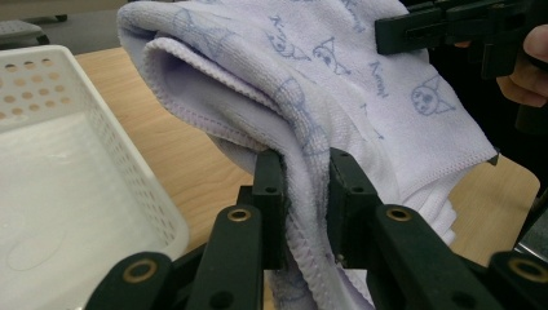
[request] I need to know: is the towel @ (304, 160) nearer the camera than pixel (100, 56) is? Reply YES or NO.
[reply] YES
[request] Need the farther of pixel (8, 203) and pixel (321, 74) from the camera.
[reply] pixel (8, 203)
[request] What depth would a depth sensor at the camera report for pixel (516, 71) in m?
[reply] 0.186
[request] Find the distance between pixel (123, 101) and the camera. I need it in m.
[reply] 0.379
